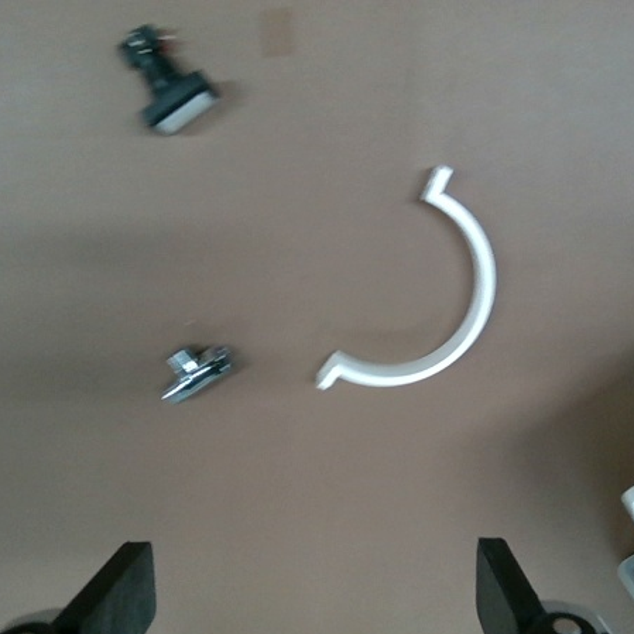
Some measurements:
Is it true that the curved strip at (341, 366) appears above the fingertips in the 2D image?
yes
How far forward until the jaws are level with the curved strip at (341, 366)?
28.4 cm
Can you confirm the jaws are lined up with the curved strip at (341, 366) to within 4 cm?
yes
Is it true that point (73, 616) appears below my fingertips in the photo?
yes
